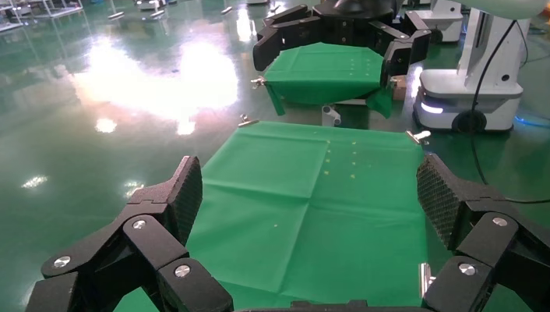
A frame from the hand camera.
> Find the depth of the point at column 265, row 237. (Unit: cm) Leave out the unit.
72.2
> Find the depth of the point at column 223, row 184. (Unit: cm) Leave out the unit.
86.3
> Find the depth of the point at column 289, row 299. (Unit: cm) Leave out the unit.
60.6
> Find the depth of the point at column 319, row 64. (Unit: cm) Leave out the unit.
159.9
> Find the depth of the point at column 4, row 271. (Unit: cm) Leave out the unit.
147.1
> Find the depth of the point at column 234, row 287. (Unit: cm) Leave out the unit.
62.9
